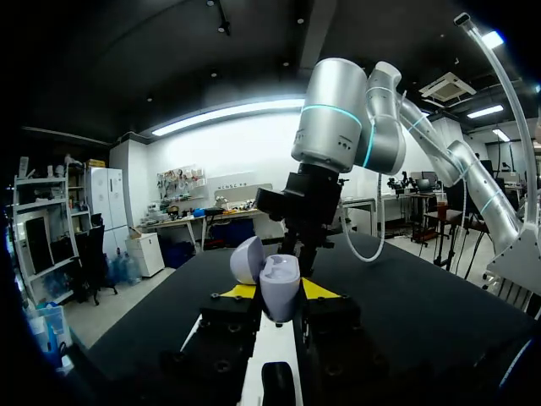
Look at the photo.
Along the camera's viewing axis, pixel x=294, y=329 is 0.22 metres out.
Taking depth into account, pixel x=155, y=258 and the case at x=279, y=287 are 2.94 metres apart.
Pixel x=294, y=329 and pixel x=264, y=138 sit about 3.21 metres from each other.
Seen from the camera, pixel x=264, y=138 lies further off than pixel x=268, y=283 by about 2.92 metres.
